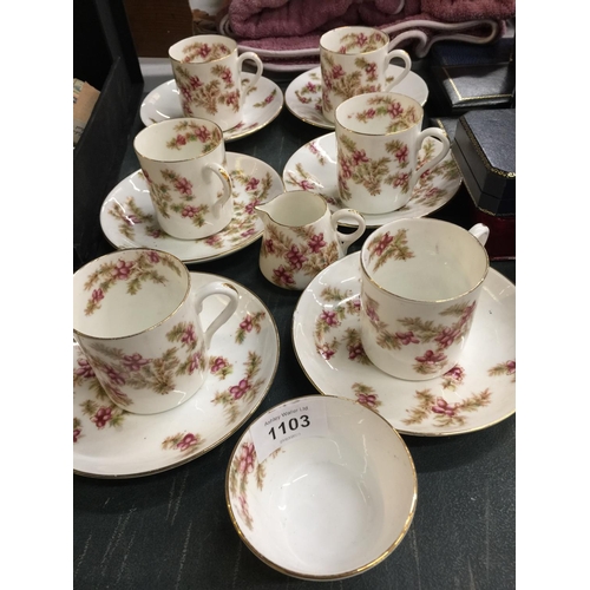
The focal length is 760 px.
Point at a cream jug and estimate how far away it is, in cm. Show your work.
Location: (302, 237)
Opposite edges: (260, 268), (353, 209)
Size in pixels = √((353 − 260)² + (268 − 209)²) = 110 px
Actual size ≈ 6.1 cm
Distance from the camera = focal length × actual size / size in pixels = 760 × 6.1 / 110 = 42.1 cm
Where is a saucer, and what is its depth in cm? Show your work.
Location: (399, 397)
Opposite edges: (293, 328), (515, 387)
Size in pixels = √((515 − 293)² + (387 − 328)²) = 230 px
Actual size ≈ 11.5 cm
Distance from the camera = focal length × actual size / size in pixels = 760 × 11.5 / 230 = 38.0 cm
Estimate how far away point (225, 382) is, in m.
0.381
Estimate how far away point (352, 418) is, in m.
0.342
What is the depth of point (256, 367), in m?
0.381
